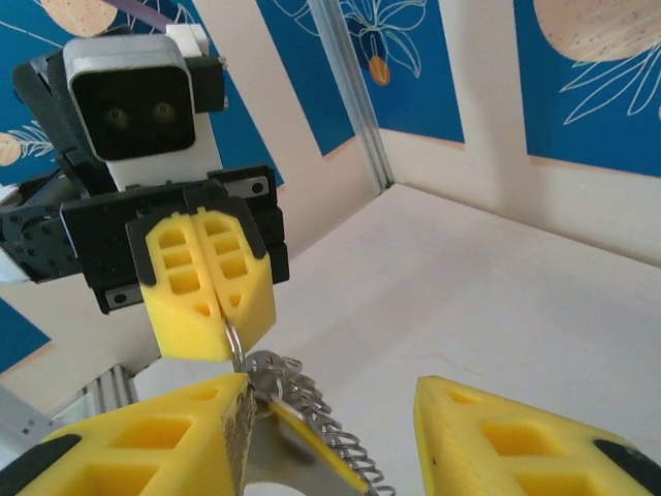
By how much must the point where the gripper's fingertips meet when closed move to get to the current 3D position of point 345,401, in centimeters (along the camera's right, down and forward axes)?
(2.2, 18.1, 47.2)

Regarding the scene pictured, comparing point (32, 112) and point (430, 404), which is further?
point (32, 112)

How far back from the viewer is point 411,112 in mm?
801

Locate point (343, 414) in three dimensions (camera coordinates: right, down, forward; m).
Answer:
(0.020, 0.227, 0.551)

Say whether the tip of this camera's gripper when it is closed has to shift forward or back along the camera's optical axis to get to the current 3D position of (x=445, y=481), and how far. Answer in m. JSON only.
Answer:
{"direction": "back", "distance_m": 0.022}

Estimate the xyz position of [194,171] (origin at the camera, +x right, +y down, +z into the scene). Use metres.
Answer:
(-0.068, -0.039, 0.205)

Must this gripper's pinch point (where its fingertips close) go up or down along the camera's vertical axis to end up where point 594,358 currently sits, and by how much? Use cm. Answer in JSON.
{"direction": "down", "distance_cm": 10.0}

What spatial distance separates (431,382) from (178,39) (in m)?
0.16

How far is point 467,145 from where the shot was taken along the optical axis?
28.70 inches

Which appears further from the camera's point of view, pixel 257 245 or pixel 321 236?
pixel 321 236

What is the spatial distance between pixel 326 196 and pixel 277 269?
74.3 centimetres

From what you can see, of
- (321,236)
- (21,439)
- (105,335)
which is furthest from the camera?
(321,236)

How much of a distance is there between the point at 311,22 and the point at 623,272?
69.5cm

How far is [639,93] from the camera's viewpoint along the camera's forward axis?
459mm

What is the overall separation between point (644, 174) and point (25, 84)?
0.63 m

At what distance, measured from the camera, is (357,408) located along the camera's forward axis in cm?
55.1

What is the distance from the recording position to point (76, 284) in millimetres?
721

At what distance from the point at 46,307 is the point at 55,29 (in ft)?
1.48

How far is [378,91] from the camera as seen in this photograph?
2.781 ft

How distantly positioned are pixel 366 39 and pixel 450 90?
213 mm

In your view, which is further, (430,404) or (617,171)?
(617,171)

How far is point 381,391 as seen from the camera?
1.833 ft

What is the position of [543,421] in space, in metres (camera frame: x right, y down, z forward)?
(0.037, 0.030, 0.069)

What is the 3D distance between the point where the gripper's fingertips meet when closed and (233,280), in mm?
76

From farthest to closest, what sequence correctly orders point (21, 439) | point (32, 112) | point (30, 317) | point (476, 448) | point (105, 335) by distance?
1. point (105, 335)
2. point (30, 317)
3. point (21, 439)
4. point (32, 112)
5. point (476, 448)

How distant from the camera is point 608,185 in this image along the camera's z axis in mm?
555

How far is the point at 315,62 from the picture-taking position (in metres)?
0.83
